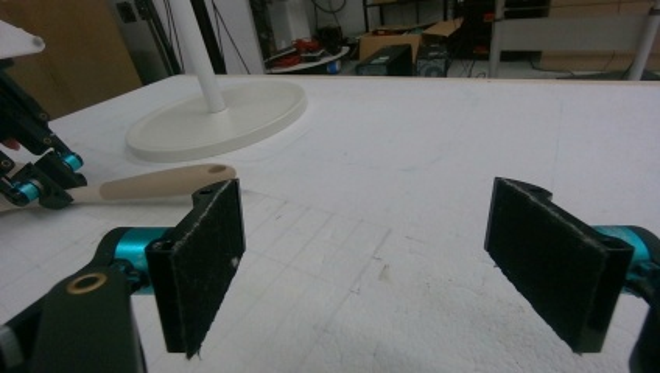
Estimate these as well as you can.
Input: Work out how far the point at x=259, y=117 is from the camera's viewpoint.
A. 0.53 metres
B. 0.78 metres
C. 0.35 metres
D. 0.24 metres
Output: C
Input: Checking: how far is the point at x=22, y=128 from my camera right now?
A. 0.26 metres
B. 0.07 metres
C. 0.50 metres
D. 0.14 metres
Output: A
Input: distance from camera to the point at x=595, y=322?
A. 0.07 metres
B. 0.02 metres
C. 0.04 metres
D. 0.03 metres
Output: A
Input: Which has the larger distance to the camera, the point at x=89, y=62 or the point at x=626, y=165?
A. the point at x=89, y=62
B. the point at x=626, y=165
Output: A
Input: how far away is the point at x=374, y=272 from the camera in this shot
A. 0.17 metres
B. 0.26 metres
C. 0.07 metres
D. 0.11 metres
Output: A
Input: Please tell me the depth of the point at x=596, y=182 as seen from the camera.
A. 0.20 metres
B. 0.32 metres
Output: A
